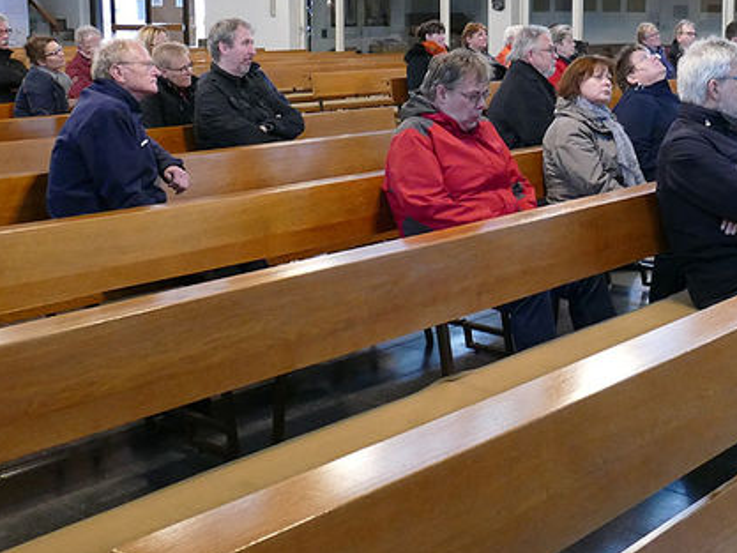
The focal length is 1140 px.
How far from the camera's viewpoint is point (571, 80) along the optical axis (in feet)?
12.9

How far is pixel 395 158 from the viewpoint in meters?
3.44

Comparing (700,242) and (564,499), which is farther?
(700,242)

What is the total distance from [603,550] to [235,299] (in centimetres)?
101

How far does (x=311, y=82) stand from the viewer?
28.2 feet

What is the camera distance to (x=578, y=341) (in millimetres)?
2791

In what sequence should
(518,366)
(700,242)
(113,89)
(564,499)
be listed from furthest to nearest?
(113,89) → (700,242) → (518,366) → (564,499)

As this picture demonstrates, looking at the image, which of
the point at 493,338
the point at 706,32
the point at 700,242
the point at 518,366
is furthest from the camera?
the point at 706,32

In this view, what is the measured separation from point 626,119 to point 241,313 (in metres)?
2.78

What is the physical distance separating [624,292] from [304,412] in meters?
1.83

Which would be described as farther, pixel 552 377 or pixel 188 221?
pixel 188 221

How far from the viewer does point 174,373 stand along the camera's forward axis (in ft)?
7.01

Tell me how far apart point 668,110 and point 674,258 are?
1456mm

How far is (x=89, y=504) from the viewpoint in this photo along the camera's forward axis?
293cm

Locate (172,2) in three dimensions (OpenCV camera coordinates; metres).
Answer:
(-3.07, -4.31, 17.92)

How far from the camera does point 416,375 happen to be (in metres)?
3.78

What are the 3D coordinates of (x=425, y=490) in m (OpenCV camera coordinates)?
(0.07, 0.24, 1.31)

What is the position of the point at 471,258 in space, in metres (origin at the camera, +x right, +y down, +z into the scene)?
(0.24, -0.04, 2.70)

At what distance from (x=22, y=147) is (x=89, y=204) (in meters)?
1.18

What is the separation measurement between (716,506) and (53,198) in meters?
2.36

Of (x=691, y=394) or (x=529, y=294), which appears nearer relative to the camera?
(x=691, y=394)

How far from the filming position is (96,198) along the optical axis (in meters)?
3.47

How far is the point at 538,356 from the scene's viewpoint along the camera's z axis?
268 centimetres
